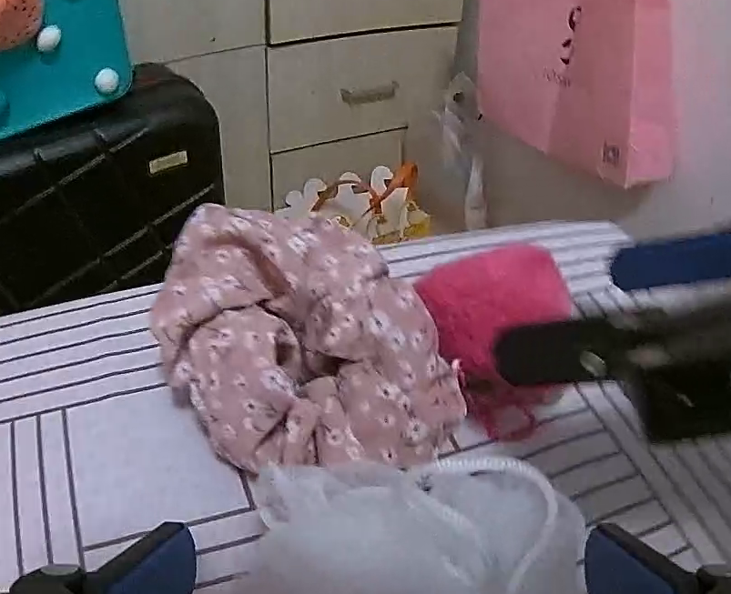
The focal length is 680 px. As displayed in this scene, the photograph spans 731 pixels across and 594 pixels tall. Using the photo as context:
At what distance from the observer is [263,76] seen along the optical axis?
3.256 ft

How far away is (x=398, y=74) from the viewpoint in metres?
1.104

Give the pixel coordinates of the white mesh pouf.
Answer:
[411,566]

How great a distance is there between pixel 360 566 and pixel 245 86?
95.5 centimetres

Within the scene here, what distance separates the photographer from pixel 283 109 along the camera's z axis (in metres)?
1.044

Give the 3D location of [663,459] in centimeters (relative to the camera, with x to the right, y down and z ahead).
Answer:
(10.6, 5.6, 22.1)

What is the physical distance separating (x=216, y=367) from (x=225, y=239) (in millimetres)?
39

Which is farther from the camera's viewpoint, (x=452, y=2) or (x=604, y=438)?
(x=452, y=2)

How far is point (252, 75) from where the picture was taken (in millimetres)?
982

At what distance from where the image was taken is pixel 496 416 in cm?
23.3

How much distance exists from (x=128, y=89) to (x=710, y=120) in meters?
0.670

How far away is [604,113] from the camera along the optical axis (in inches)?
29.18

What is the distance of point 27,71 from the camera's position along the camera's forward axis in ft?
2.084

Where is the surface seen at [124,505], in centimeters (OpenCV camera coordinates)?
(-7.6, 6.3, 19.5)

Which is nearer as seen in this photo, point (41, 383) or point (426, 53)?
point (41, 383)

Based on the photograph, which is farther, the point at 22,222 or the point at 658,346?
the point at 22,222

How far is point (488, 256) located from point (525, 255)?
0.044ft

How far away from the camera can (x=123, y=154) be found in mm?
716
